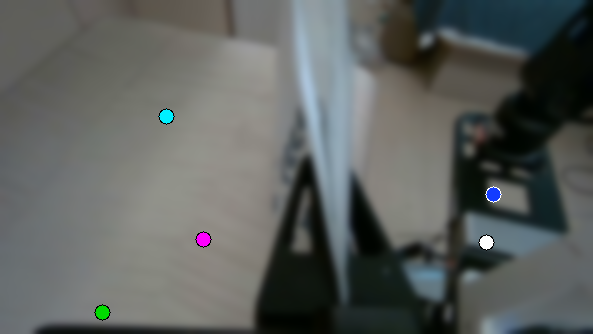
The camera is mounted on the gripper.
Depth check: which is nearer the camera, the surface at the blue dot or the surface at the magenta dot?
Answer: the surface at the magenta dot
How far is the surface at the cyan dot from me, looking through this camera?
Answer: about 28.9cm
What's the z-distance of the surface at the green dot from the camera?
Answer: about 19.2cm
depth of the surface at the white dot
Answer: about 39.8cm
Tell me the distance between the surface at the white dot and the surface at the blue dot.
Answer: about 10.0cm
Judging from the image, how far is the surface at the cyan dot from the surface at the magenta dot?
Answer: about 13.4cm
